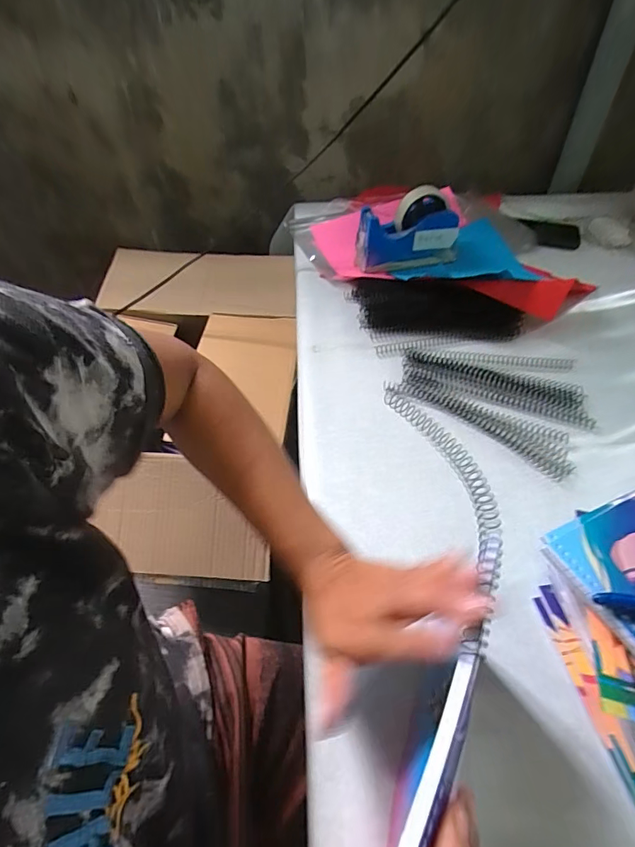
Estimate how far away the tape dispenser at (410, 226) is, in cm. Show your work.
Edge pixels: (357, 228), (459, 228)
Actual size ≈ 16.4 cm
Apparent size = 459 - 357 = 102 px
Focal length ≈ 430 px
Depth = focal length · actual size / apparent size = 430 · 16.4 / 102 = 69.1 cm
